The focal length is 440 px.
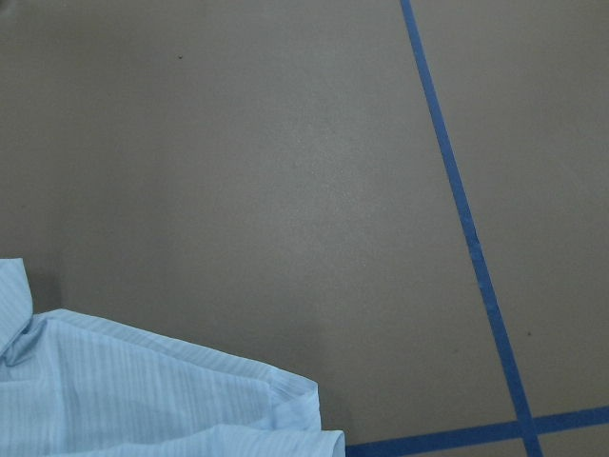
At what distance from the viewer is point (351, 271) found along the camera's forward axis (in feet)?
1.025

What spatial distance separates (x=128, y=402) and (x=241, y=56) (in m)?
0.287

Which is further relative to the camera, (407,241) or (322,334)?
(407,241)

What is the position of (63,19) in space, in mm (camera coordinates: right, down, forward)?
(-215, -184, 388)

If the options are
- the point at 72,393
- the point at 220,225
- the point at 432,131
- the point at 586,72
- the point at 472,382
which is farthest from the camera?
the point at 586,72

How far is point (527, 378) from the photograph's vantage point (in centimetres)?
29.1

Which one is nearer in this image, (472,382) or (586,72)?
(472,382)

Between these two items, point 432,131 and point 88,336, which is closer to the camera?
point 88,336

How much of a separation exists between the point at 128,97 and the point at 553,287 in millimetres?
360

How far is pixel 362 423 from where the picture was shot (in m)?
0.272

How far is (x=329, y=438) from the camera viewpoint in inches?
9.76

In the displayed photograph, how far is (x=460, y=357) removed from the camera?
11.55 inches

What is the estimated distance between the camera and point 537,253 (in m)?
0.330

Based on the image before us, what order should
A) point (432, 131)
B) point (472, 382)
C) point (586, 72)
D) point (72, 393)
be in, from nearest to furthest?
point (72, 393) < point (472, 382) < point (432, 131) < point (586, 72)

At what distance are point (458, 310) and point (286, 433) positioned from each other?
14.2 centimetres

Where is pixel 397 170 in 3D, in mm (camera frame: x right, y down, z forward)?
(73, -45, 351)

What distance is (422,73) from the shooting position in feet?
1.297

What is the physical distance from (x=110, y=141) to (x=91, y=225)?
0.235ft

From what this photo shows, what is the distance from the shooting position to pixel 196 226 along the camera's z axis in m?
0.318

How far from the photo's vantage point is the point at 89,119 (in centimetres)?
34.8

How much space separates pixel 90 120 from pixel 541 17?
0.435m

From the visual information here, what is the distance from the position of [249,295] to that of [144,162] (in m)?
0.134

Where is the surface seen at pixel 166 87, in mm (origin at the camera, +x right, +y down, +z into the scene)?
(-116, -117, 367)
